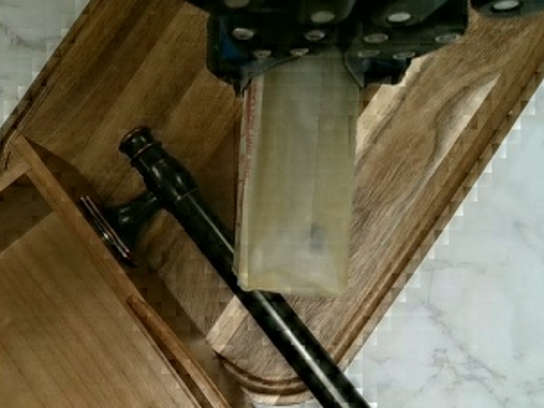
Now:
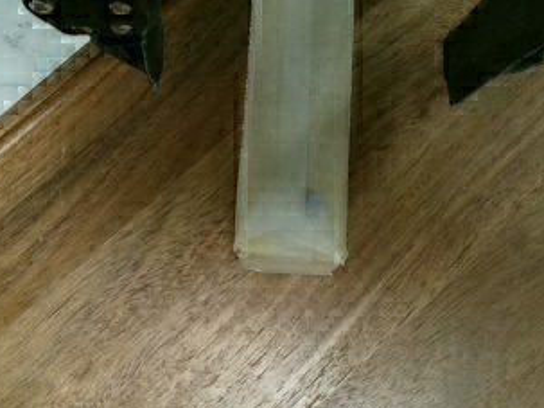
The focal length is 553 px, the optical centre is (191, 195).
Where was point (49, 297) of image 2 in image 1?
[163, 36]
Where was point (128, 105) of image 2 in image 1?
out of view
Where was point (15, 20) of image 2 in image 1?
out of view
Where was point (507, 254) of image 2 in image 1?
out of view
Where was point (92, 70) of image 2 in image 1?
out of view
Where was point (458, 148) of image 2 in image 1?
out of view
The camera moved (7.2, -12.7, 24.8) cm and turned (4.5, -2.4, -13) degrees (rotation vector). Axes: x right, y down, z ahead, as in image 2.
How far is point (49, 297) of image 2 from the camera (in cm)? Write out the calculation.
In image 1: (163, 36)
Lens distortion: small
With the camera's turn undone = (163, 36) rotated by (-4.5, 2.4, 13) degrees = (217, 82)
Disparity in y = 82 - 297 = -215 px
Pixels from centre = 82 - 195 = -113 px
Depth = (focal length * move down - pixels from centre * move ahead) / disparity = (553 * (-12.7) - (-113) * 24.8) / (-215) = (-7023.1 - (-2802.4)) / (-215) = -4220.7 / (-215) = 19.6 cm
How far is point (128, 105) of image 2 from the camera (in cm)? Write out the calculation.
In image 1: out of view, so can't triangulate
Depth by eye ~ 21.1 cm
